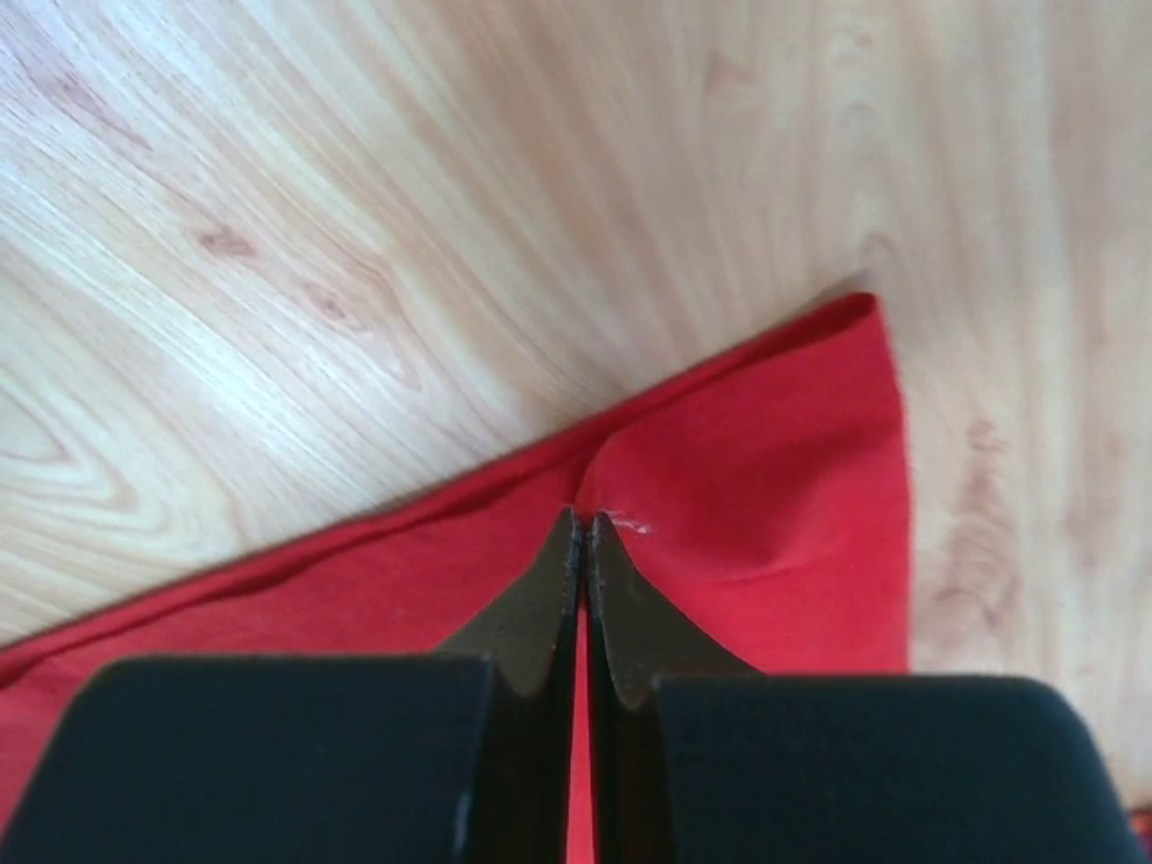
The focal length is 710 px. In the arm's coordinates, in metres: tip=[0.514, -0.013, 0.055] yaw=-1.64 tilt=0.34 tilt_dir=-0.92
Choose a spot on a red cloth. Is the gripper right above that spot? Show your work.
Red cloth: at (749, 481)
Where the gripper would land: (546, 433)
Offset right in the picture: about 0.056 m
Offset up in the picture: about -0.021 m
Picture right, in the arm's axes = (cos(yaw), sin(yaw)) = (cos(-1.64), sin(-1.64)) = (-0.069, -0.998)
Picture up, in the arm's axes = (-sin(yaw), cos(yaw)) = (0.998, -0.069)
Move = offset right * picture right + offset up * picture up = 0.056 * (-0.069, -0.998) + (-0.021) * (0.998, -0.069) = (-0.025, -0.054) m
Target = tip + move = (0.514, -0.013) + (-0.025, -0.054) = (0.489, -0.067) m
Distance to move = sqrt((-0.025)^2 + (-0.054)^2) = 0.060 m
Lined up (within 0.02 m)? 0.060 >= 0.02, so no
